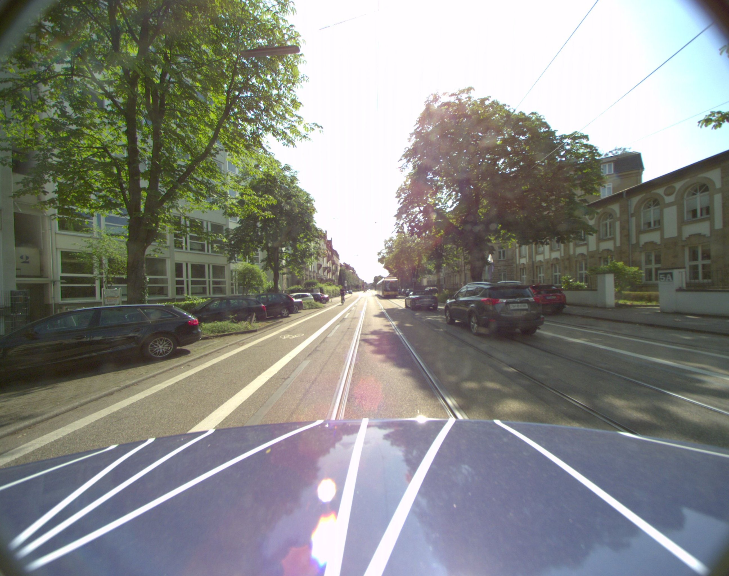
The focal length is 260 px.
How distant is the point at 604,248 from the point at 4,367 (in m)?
30.7

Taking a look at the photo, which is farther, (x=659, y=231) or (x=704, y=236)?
(x=659, y=231)

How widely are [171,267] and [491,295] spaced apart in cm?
2057

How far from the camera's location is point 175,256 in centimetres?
1982

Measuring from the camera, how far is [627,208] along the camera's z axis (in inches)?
732

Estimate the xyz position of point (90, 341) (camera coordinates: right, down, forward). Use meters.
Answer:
(-5.87, 1.08, 5.45)

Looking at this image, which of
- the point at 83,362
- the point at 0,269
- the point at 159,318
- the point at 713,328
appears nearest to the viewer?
the point at 83,362

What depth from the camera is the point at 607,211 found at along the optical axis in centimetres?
2024

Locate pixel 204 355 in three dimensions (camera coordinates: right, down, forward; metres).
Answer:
(-4.46, 1.80, 7.08)

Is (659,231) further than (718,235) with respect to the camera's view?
Yes

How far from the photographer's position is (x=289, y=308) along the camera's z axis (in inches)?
636

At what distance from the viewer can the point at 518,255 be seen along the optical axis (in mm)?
32455

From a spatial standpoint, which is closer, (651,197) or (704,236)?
(704,236)

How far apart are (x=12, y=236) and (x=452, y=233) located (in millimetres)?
24829

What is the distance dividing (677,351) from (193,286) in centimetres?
2651

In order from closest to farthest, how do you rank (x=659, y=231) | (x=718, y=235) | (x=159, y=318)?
(x=159, y=318) → (x=718, y=235) → (x=659, y=231)

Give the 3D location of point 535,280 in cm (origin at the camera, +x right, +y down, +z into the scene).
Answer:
(1941, -118, 2933)

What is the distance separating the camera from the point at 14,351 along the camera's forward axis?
477 cm

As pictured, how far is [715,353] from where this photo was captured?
599cm

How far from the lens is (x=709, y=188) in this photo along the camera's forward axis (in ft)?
46.4

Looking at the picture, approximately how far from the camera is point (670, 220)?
16036mm

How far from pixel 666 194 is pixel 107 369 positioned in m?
28.3

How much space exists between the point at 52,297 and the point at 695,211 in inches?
1411
